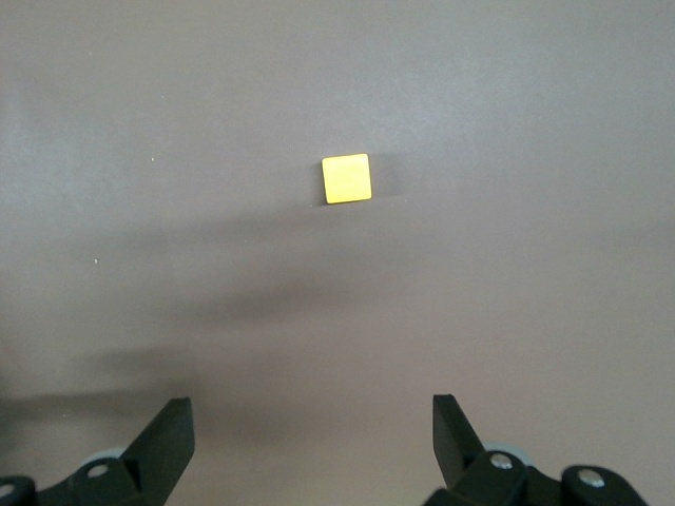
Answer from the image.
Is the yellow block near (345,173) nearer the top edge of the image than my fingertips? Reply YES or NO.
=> YES.
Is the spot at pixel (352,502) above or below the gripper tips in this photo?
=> Below.
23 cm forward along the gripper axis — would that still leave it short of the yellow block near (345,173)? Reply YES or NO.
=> YES.
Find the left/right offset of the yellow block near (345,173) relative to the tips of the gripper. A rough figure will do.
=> Right: 2 cm.
